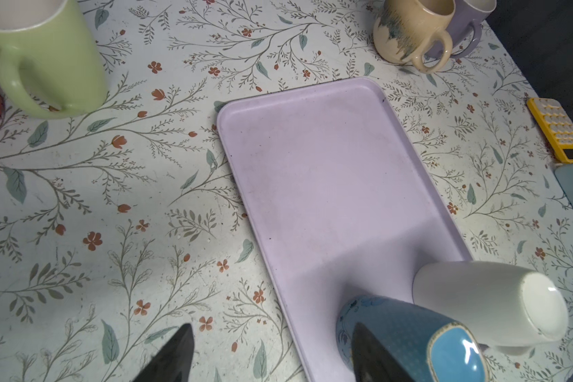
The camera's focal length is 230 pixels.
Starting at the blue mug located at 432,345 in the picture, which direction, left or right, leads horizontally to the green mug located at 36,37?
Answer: left
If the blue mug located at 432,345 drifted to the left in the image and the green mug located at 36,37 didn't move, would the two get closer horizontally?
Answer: yes
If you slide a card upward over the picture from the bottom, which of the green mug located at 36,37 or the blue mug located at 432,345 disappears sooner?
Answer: the blue mug
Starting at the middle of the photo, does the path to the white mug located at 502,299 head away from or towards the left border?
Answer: away from
